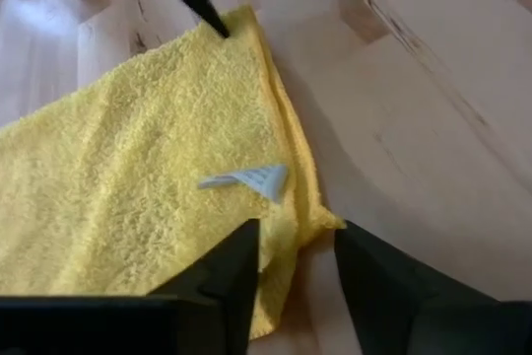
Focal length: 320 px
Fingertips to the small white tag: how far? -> Distance from the fingertips to the small white tag: 1.0 in.
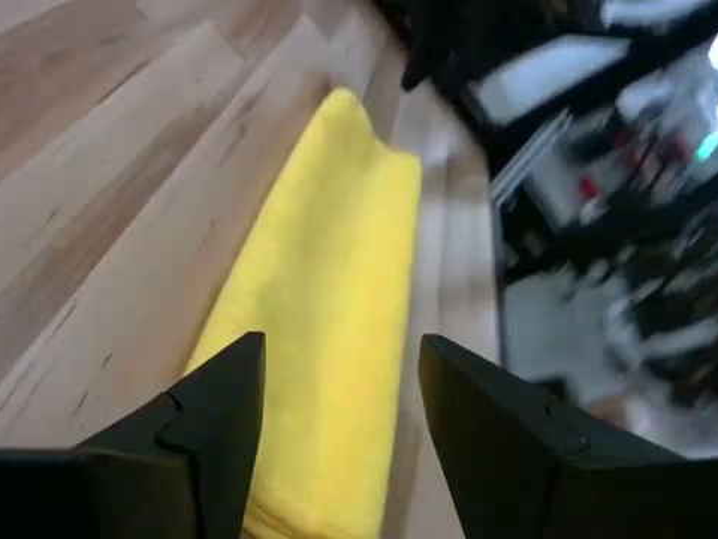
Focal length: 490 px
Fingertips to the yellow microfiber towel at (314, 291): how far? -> Distance from the fingertips to the yellow microfiber towel: 6.8 in.
